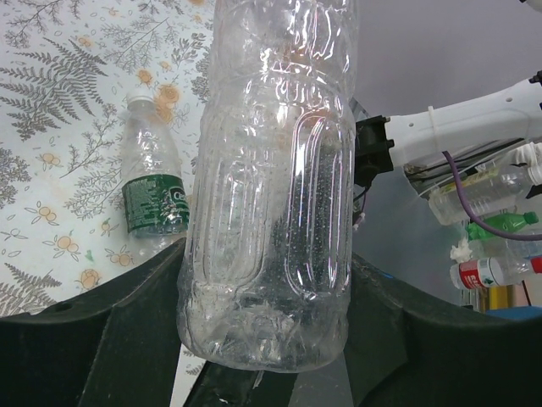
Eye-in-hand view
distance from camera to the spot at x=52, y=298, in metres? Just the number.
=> 0.307
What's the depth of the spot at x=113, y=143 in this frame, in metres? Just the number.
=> 0.398
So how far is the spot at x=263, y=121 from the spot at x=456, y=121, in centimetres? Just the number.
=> 43.5
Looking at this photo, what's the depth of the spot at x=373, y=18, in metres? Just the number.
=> 0.650
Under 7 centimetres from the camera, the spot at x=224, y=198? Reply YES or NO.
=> NO
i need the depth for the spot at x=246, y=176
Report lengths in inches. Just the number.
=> 4.4
